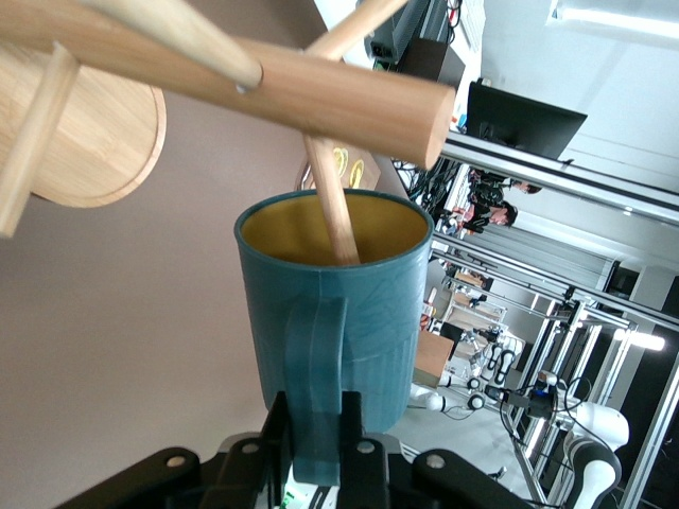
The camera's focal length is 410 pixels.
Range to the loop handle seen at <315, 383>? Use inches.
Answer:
4.8 inches.
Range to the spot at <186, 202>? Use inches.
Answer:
17.7 inches.
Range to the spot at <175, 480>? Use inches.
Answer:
4.0 inches.
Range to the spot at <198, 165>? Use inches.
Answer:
17.6 inches.
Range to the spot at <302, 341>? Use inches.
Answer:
4.8 inches.
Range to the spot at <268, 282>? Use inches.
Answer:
5.6 inches.
